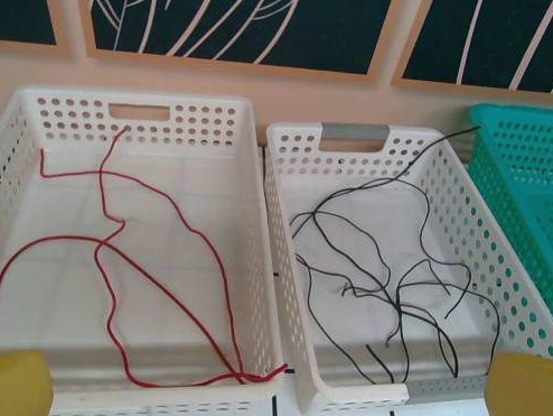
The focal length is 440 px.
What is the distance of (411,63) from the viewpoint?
516mm

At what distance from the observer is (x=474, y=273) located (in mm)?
458

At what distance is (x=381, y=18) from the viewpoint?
0.475m

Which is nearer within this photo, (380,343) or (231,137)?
(380,343)

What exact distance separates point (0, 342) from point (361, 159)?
40.4 cm

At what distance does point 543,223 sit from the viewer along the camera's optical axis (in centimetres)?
55.8

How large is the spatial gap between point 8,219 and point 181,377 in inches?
9.34

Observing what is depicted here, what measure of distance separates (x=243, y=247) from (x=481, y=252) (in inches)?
9.47

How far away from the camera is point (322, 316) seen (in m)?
0.420

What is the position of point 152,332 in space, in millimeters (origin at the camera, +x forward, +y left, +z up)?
(383, 109, -109)

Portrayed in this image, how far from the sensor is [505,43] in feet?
1.660

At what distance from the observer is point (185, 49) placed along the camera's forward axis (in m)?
0.485

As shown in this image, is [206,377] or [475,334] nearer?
[206,377]

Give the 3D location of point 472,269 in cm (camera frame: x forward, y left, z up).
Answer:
(46.0, -20.2, -6.3)

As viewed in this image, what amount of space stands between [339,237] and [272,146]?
4.87 inches

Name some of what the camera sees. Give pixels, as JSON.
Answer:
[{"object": "red cable", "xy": [109, 260]}]

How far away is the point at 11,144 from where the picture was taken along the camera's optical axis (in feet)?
1.429

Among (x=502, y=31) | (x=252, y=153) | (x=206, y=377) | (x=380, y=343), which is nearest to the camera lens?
(x=206, y=377)
